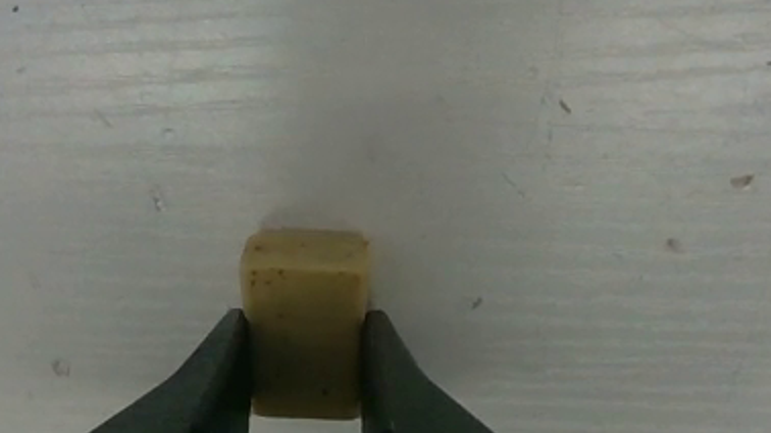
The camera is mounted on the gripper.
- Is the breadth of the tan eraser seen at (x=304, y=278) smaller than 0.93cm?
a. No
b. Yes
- a
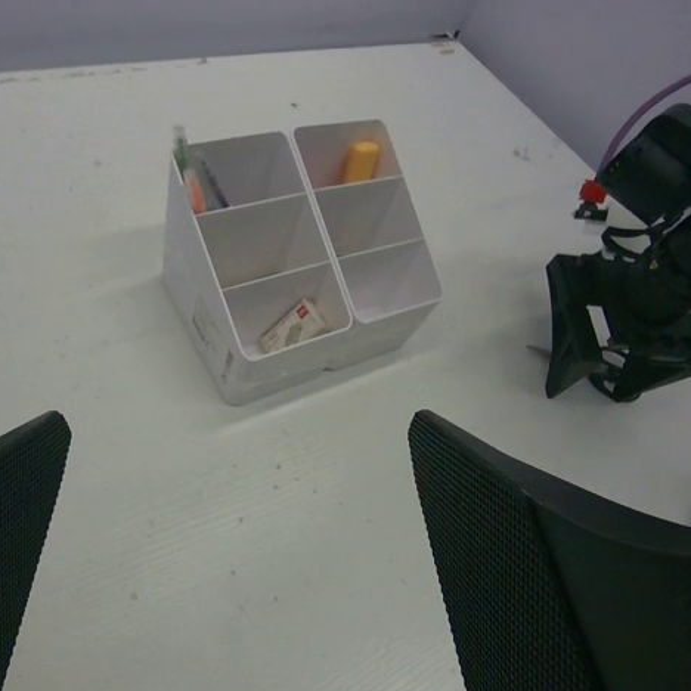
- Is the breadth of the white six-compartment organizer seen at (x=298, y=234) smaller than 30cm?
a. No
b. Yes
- b
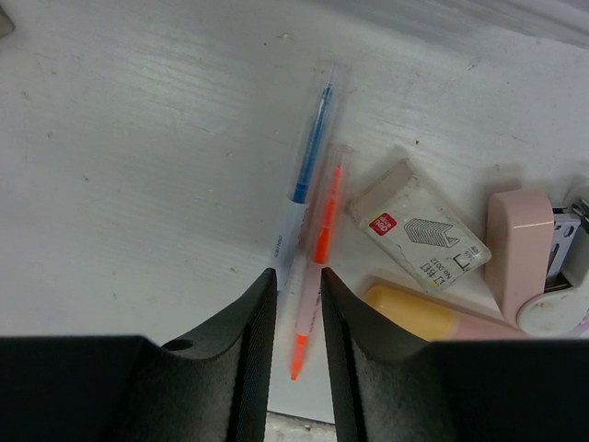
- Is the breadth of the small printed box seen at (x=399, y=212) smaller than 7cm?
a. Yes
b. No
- a
